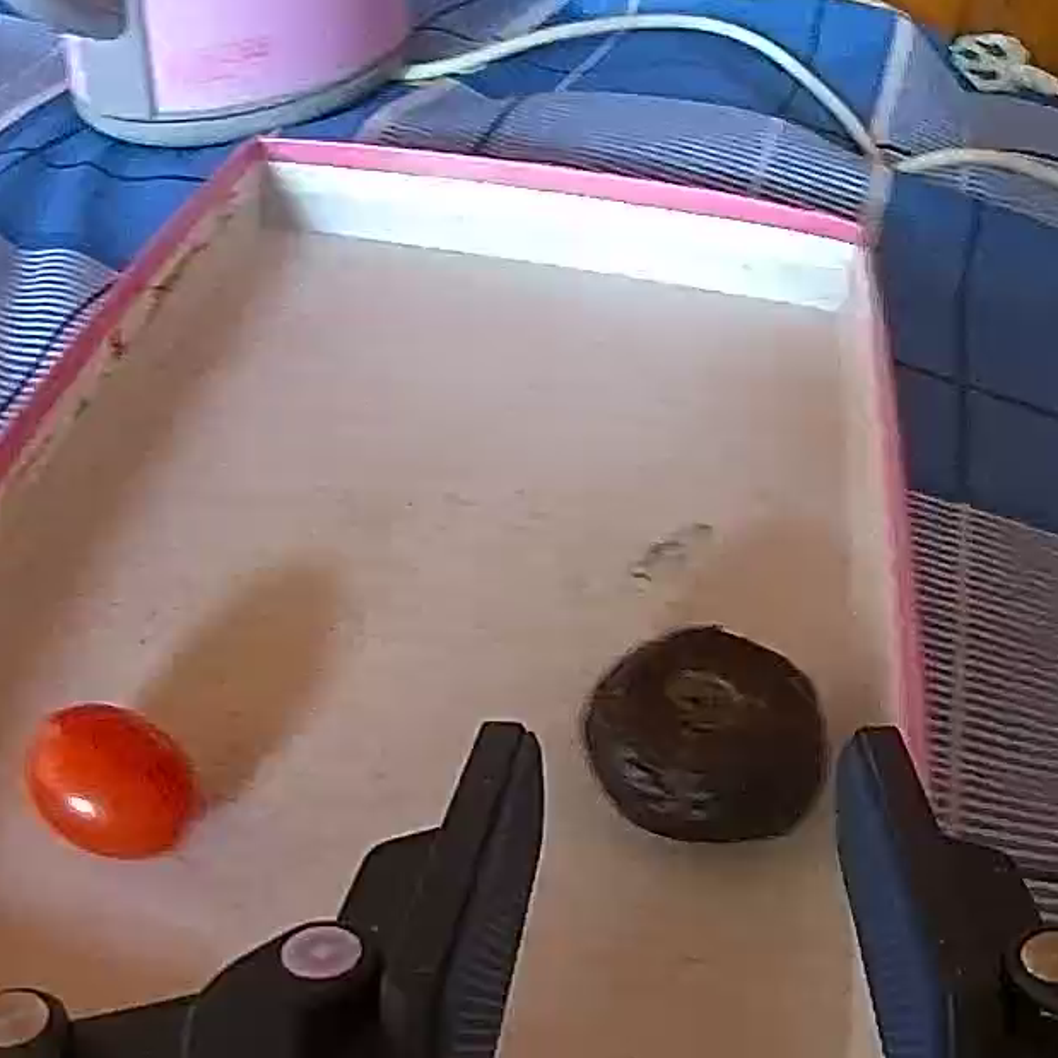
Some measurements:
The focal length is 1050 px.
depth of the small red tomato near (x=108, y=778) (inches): 5.9
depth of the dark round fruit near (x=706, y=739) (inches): 6.9
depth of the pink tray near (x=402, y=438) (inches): 9.7
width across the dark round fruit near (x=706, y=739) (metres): 0.042
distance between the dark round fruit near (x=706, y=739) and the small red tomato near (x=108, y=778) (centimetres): 10.2
